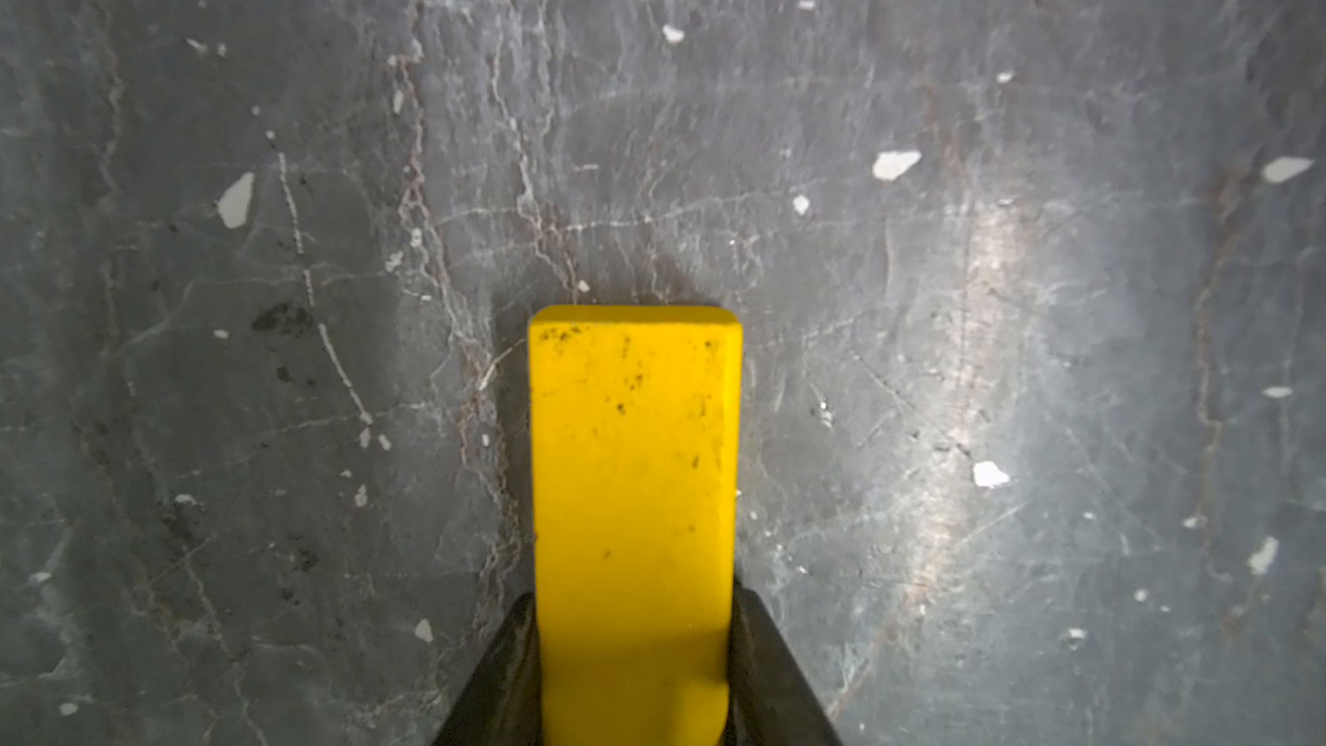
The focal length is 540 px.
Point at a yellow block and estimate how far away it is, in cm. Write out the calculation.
Position in the image: (636, 374)
Edge pixels: (535, 568), (732, 568)
Size in the image = 732 − 535 = 197 px
Real size ≈ 2.8 cm
Depth = focal length × real size ÷ size in the image = 540 × 2.8 ÷ 197 = 7.7 cm
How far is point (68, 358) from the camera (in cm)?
9.3
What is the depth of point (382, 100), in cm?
8.4
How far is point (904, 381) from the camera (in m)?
0.087
